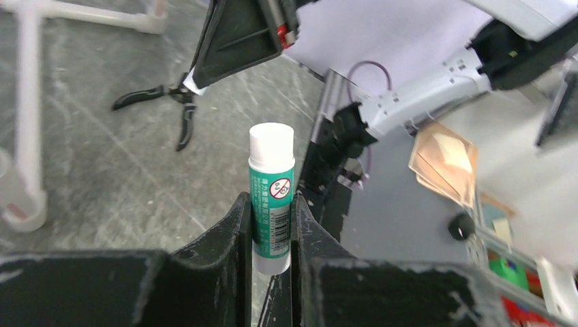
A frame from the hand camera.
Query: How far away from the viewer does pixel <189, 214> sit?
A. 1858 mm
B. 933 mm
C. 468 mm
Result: C.
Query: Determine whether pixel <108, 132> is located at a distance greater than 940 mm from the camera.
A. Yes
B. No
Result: B.
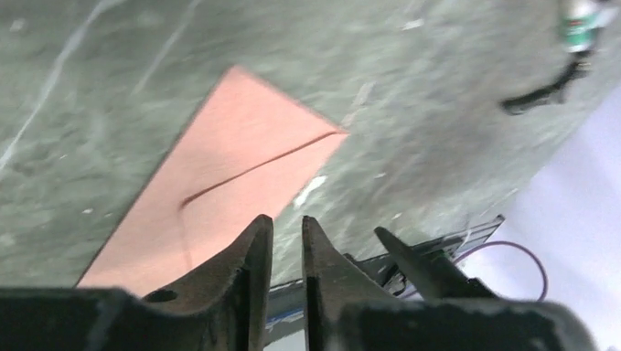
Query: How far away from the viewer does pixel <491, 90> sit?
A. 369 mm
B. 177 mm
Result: A.
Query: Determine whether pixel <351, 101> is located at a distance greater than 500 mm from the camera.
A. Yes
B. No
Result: B.
